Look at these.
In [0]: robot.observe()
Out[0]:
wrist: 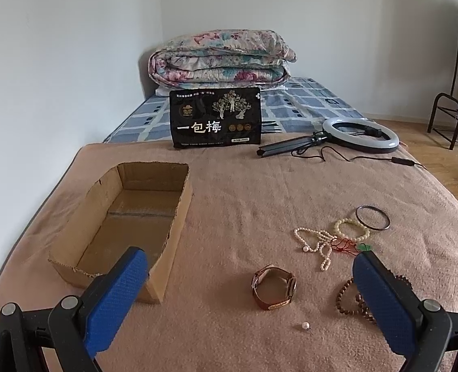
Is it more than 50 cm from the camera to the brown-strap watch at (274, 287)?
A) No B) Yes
A
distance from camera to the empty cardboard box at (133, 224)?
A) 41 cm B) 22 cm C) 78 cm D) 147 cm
A
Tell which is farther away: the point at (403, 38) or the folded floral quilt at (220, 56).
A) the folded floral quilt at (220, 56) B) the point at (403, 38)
B
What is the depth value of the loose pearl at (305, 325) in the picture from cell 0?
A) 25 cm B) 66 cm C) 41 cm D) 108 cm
A
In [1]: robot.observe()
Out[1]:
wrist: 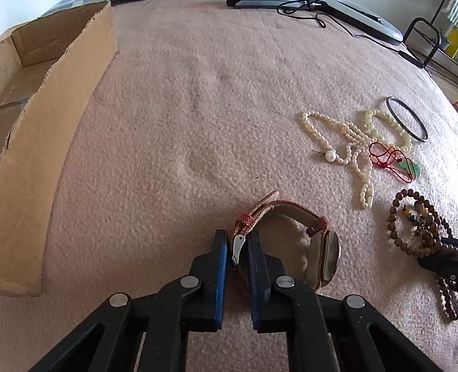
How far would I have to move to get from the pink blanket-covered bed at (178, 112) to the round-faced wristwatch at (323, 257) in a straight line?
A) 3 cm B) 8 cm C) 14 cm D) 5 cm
C
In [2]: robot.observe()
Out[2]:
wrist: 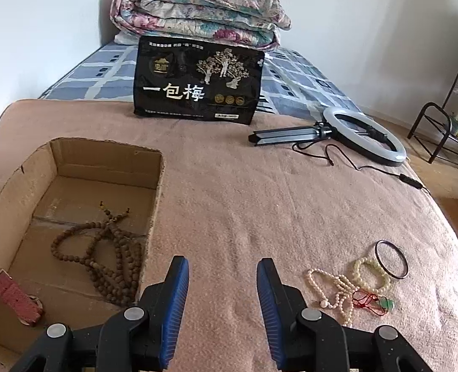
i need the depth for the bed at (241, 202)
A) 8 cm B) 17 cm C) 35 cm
C
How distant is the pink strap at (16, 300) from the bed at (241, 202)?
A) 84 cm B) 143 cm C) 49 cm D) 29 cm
D
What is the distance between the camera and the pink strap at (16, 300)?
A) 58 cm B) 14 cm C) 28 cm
B
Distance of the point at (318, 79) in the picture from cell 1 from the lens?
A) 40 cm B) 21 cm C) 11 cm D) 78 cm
B
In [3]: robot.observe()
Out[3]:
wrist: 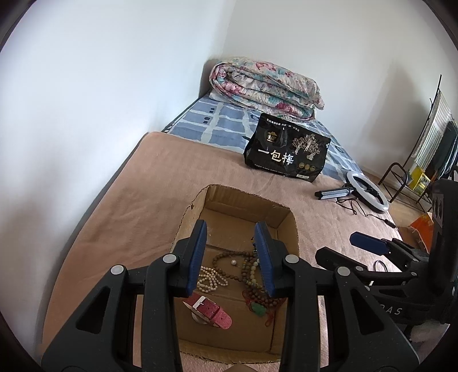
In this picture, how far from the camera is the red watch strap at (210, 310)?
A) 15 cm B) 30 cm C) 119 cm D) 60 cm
A
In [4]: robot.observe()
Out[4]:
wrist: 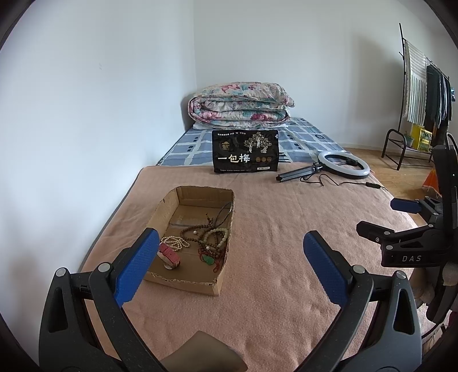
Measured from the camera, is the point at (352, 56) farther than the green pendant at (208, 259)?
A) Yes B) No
A
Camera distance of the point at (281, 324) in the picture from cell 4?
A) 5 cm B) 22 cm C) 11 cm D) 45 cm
B
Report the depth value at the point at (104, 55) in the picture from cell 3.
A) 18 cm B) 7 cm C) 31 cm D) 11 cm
A
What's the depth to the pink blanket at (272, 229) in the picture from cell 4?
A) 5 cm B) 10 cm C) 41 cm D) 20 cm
C
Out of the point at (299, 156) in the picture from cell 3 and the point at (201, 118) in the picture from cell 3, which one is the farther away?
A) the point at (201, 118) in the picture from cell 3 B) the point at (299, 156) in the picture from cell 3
A
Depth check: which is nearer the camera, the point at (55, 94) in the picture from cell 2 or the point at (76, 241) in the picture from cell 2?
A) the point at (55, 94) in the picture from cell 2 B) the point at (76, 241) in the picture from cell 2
B
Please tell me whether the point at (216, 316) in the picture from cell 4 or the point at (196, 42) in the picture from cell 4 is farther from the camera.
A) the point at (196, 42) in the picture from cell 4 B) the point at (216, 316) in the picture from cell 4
A
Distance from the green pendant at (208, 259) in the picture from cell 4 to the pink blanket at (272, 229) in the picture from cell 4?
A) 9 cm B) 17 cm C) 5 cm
B
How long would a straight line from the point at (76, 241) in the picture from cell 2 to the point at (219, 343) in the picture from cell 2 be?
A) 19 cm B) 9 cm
A
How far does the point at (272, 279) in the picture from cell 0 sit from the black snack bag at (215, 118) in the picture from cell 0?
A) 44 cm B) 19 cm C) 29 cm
A
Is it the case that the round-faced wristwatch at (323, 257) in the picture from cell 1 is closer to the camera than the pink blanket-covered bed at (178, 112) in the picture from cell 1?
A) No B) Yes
B
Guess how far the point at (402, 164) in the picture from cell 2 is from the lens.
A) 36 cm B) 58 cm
B
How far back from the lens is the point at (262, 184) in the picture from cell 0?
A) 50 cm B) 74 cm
A
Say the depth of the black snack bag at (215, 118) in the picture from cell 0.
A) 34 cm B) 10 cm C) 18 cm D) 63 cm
D
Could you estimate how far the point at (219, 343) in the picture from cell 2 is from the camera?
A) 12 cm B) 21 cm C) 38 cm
B
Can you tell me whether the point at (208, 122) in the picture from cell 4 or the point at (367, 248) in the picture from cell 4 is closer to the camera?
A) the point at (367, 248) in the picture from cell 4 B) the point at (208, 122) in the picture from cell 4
A
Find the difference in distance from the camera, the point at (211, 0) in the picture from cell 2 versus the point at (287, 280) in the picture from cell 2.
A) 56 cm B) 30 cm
A
